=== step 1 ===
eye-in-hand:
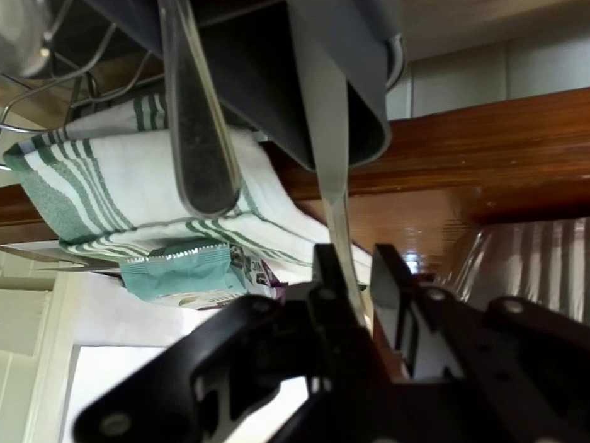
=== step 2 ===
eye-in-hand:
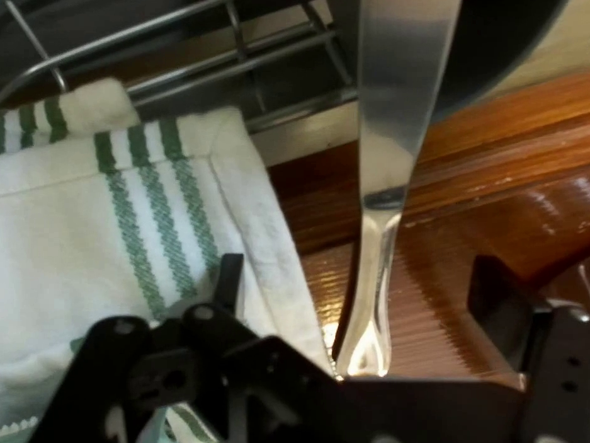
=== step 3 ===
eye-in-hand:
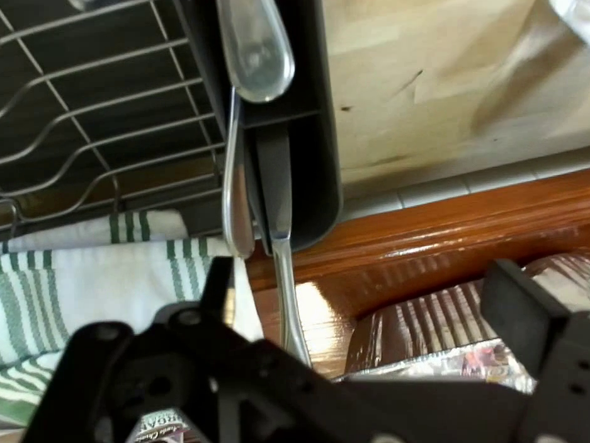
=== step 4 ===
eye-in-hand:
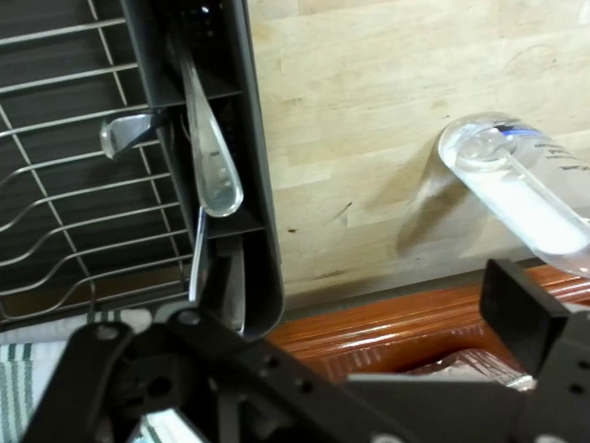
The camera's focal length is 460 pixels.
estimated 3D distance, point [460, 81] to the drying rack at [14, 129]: 38.8 cm
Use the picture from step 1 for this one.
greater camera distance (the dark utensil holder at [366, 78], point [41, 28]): the dark utensil holder at [366, 78]
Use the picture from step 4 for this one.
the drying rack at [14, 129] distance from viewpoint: 33.0 cm
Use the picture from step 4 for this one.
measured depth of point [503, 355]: 45.3 cm
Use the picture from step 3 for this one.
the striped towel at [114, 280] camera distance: 32.5 cm
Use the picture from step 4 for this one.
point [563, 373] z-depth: 9.2 cm
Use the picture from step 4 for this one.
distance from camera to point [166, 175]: 38.3 cm
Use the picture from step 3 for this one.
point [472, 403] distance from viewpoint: 9.1 cm
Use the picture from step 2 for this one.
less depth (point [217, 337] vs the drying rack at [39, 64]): point [217, 337]
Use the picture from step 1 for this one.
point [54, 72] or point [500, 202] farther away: point [54, 72]
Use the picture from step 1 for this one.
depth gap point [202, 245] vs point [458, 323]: 22.6 cm
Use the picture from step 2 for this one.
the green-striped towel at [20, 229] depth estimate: 15.5 cm
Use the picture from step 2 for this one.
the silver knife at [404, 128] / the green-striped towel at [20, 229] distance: 13.1 cm
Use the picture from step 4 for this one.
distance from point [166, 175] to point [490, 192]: 29.0 cm
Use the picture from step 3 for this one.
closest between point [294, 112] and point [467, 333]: point [294, 112]
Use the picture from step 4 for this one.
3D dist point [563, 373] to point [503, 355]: 40.2 cm
